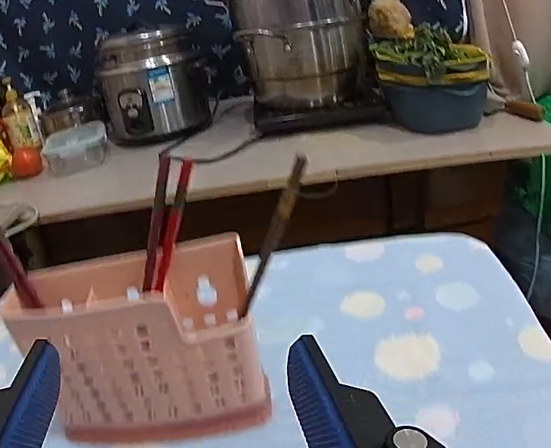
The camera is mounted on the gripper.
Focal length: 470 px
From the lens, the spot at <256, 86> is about 99.4 cm away.
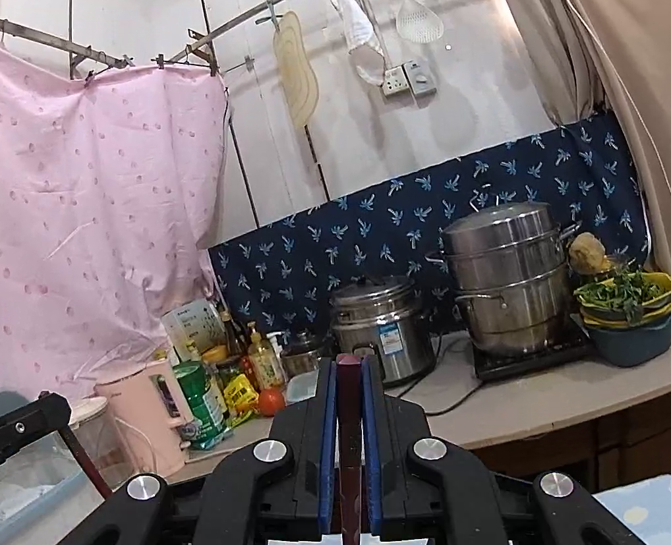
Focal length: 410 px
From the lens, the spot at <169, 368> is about 80.8 cm away.
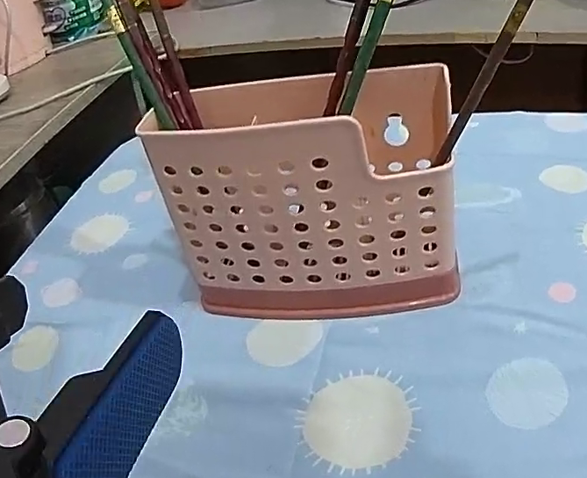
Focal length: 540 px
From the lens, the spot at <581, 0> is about 74.6 cm away.
